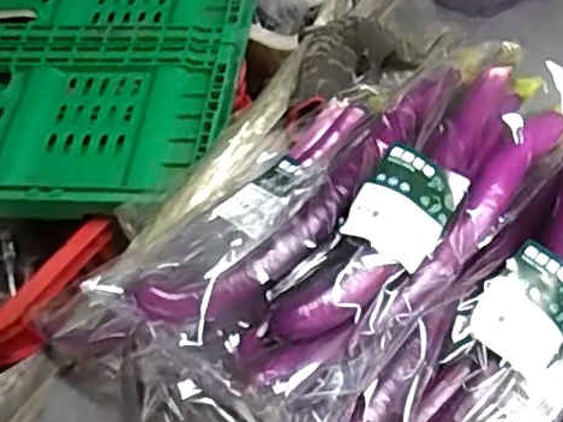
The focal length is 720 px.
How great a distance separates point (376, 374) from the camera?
432 millimetres

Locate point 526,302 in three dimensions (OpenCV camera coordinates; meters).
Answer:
(0.158, 0.059, 0.446)

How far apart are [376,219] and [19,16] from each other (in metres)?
0.621

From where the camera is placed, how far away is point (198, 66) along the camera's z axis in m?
0.790

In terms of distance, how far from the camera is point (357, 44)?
670 millimetres

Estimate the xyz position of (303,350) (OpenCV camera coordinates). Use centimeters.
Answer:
(1.3, 8.0, 41.0)

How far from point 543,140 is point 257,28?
0.440 meters

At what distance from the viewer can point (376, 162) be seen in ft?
1.595

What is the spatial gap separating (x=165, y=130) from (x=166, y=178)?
2.58 inches

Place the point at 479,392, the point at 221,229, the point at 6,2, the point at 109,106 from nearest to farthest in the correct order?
the point at 479,392 → the point at 221,229 → the point at 109,106 → the point at 6,2

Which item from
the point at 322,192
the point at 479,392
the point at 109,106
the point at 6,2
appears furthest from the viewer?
the point at 6,2

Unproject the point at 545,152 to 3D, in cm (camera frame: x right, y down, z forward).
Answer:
(19.6, -4.3, 51.5)

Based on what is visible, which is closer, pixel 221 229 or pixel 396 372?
pixel 396 372

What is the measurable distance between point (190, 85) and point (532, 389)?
0.482 meters

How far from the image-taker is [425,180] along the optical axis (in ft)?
1.526

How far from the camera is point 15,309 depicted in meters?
0.698

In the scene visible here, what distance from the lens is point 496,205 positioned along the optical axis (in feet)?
1.581

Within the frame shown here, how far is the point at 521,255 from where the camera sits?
46.1cm

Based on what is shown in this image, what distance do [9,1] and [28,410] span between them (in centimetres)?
56.1

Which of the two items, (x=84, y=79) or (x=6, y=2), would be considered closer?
(x=84, y=79)

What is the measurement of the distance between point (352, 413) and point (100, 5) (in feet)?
2.119

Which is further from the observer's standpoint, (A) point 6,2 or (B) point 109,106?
(A) point 6,2

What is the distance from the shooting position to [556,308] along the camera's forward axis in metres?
0.447
